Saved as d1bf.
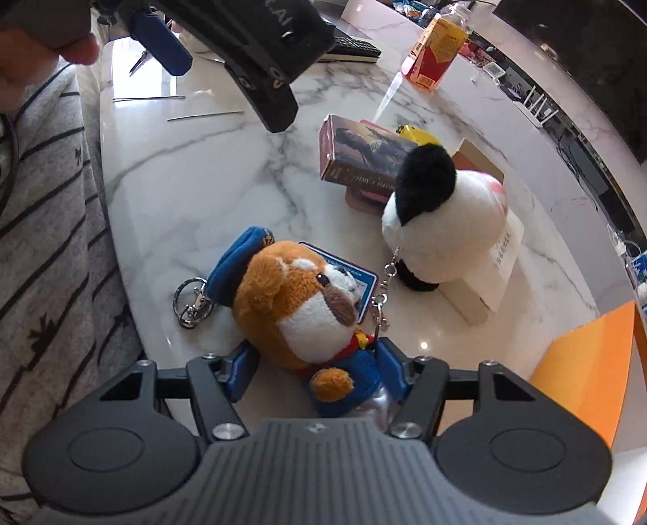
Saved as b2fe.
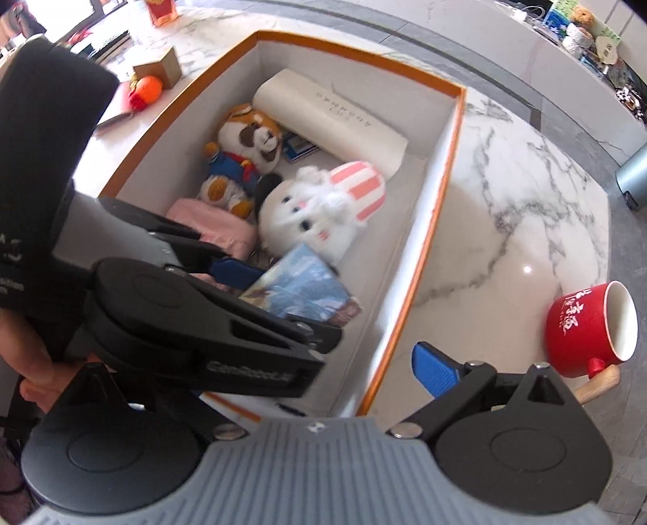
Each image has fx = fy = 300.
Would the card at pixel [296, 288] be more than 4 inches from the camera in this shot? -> Yes
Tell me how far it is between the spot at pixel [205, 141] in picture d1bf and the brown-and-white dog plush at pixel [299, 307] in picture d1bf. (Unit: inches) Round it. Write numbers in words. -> Seven inches
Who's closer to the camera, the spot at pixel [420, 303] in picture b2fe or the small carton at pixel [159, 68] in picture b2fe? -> The spot at pixel [420, 303] in picture b2fe
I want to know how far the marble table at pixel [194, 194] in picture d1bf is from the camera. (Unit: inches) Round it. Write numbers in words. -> Eight inches
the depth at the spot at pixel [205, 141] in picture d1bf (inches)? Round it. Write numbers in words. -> Nine inches
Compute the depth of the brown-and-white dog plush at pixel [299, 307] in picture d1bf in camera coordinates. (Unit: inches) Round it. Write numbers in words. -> Four inches
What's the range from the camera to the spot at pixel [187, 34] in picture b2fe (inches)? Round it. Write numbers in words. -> Sixteen inches
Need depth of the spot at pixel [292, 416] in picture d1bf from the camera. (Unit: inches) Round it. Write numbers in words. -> Six inches
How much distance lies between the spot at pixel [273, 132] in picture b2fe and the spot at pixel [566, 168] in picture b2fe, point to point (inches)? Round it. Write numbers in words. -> Eighteen inches
